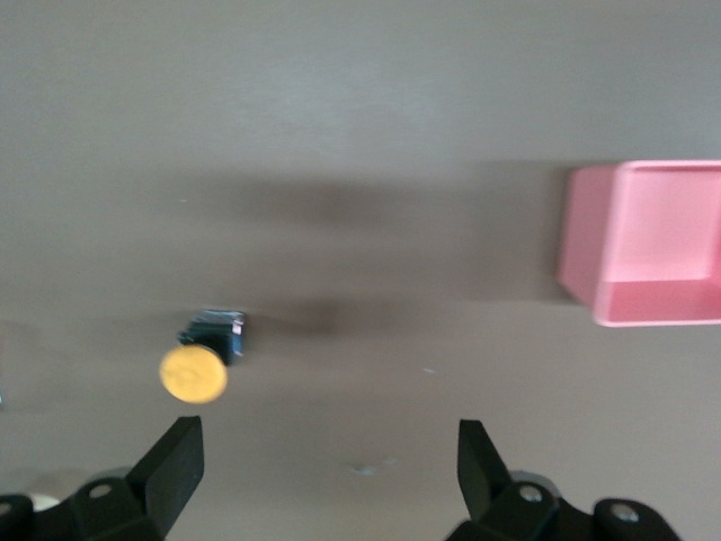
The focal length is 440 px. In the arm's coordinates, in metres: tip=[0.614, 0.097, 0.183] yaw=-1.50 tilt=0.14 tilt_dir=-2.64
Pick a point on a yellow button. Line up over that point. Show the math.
Yellow button: at (194, 374)
Where the gripper would land: (332, 290)
Error right in the picture ≈ -0.087 m
Error up in the picture ≈ -0.028 m
Picture right, in the arm's axes = (cos(yaw), sin(yaw)) = (cos(-1.50), sin(-1.50)) = (0.071, -0.997)
Picture up, in the arm's axes = (-sin(yaw), cos(yaw)) = (0.997, 0.071)
Move = error right × picture right + error up × picture up = -0.087 × (0.071, -0.997) + (-0.028) × (0.997, 0.071) = (-0.034, 0.085) m
New position = tip + move = (0.614, 0.097) + (-0.034, 0.085) = (0.580, 0.182) m
Distance to move = √((-0.034)² + 0.085²) = 0.092 m
Lined up before the move (within 0.02 m)? 0.092 ≥ 0.02, so no
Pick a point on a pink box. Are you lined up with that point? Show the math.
Pink box: at (642, 230)
Where the gripper would land: (332, 290)
Error right in the picture ≈ 0.252 m
Error up in the picture ≈ 0.042 m
Picture right, in the arm's axes = (cos(yaw), sin(yaw)) = (cos(-1.50), sin(-1.50)) = (0.071, -0.997)
Picture up, in the arm's axes = (-sin(yaw), cos(yaw)) = (0.997, 0.071)
Move = error right × picture right + error up × picture up = 0.252 × (0.071, -0.997) + 0.042 × (0.997, 0.071) = (0.060, -0.248) m
New position = tip + move = (0.614, 0.097) + (0.060, -0.248) = (0.674, -0.151) m
Distance to move = √(0.060² + (-0.248)²) = 0.255 m
Lined up (within 0.02 m)? 0.255 ≥ 0.02, so no
